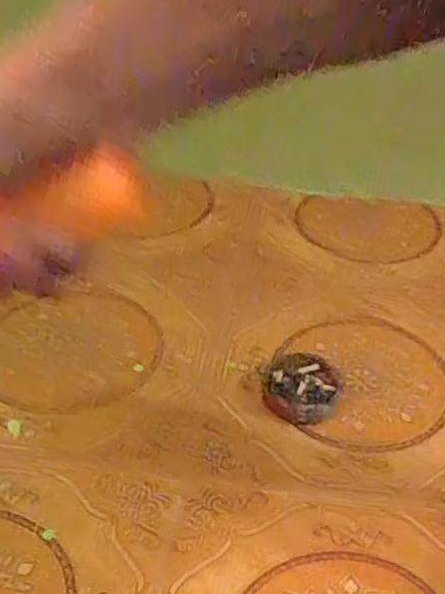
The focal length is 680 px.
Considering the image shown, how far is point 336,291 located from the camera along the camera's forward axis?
1108 millimetres

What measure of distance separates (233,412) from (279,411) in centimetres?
5.8

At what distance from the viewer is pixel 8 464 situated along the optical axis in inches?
31.33

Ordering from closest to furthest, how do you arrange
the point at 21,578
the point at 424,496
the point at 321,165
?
the point at 21,578 → the point at 424,496 → the point at 321,165

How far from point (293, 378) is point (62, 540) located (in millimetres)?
348

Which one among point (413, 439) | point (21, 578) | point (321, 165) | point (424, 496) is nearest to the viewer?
point (21, 578)

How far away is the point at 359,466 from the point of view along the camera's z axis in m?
0.786

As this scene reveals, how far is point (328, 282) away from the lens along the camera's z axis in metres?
1.126

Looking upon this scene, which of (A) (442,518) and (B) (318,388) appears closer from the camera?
(A) (442,518)

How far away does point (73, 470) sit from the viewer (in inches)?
30.99

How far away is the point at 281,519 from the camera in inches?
28.39

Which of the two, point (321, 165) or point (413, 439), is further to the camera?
point (321, 165)

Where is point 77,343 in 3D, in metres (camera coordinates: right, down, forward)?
(-0.197, 0.068, 0.952)

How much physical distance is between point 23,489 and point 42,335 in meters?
0.234

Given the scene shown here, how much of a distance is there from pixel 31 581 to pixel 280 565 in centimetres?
25.9

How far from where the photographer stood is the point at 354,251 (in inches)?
46.05

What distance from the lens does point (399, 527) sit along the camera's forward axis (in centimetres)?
71.4

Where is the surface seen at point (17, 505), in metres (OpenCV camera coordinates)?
(-0.231, 0.236, 0.751)

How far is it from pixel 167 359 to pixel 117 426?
160 mm

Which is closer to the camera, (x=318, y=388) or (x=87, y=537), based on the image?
(x=87, y=537)

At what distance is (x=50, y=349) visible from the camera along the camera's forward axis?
0.937m

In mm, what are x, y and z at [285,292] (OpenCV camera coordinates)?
(102, -2, 1100)

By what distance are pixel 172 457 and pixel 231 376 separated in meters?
0.146
